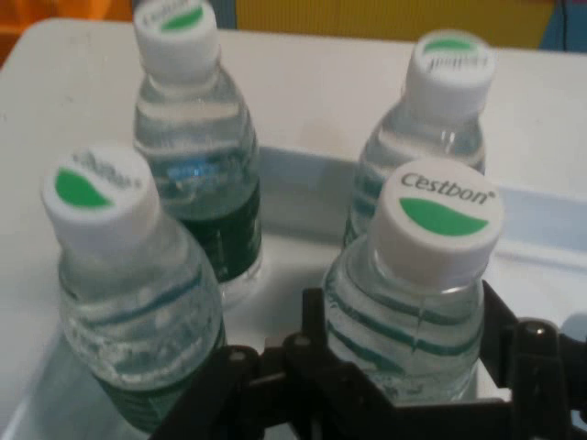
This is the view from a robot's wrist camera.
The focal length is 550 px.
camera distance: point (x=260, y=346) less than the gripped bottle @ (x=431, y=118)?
no
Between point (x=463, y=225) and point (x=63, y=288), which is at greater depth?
point (x=63, y=288)
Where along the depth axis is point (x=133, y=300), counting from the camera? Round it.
about 18 centimeters
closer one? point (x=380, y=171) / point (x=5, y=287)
point (x=380, y=171)
